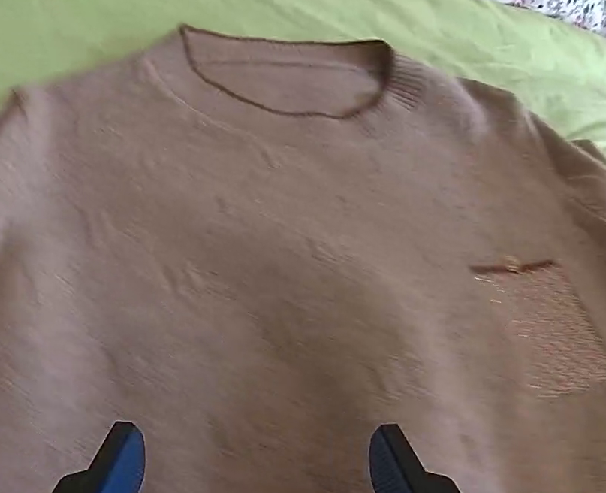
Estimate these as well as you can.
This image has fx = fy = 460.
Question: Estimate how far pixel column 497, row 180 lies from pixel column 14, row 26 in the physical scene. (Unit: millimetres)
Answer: 371 mm.

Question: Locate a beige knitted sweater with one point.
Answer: column 267, row 274

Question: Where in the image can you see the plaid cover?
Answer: No plaid cover visible.

